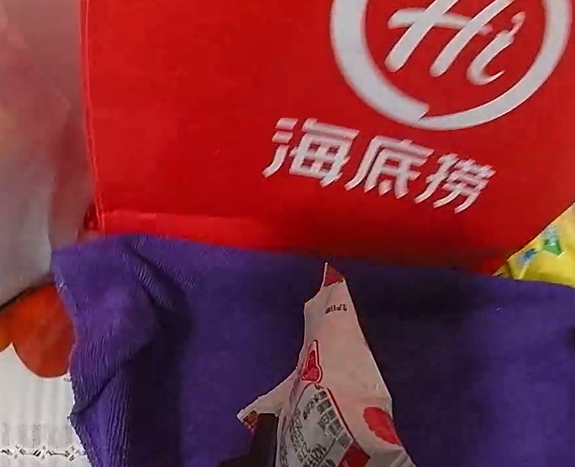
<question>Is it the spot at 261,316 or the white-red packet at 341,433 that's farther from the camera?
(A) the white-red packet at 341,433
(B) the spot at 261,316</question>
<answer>B</answer>
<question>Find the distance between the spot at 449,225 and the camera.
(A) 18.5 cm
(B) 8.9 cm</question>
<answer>A</answer>
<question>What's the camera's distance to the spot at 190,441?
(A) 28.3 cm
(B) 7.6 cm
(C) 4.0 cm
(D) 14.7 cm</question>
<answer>D</answer>
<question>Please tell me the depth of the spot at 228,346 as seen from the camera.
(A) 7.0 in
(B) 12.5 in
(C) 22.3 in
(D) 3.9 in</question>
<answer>A</answer>
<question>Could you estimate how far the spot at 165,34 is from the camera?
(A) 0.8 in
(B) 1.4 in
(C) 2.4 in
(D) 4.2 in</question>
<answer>D</answer>
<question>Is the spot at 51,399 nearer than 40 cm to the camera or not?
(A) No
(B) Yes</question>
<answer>B</answer>
